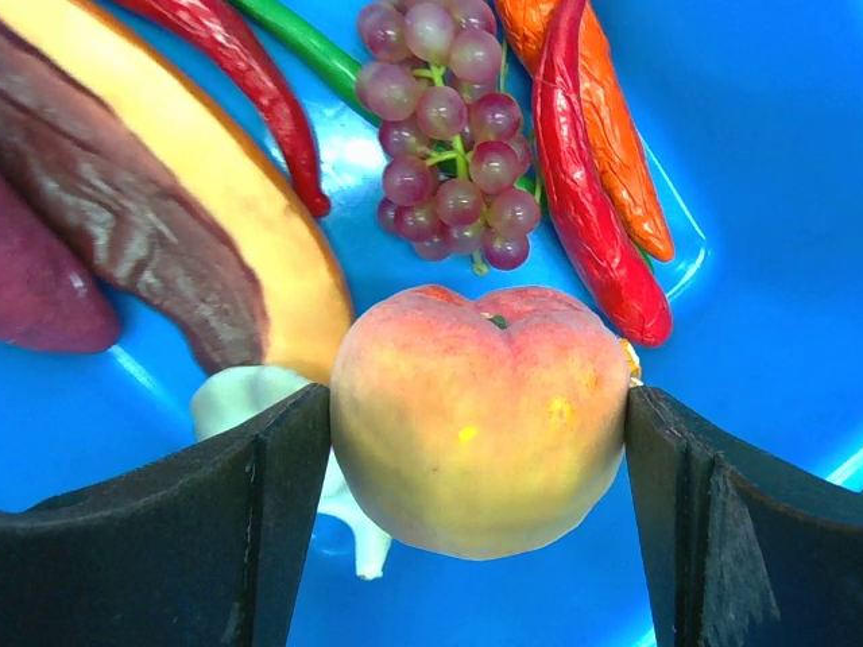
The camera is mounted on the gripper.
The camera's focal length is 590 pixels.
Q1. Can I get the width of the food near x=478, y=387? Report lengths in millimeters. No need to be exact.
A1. 67 millimetres.

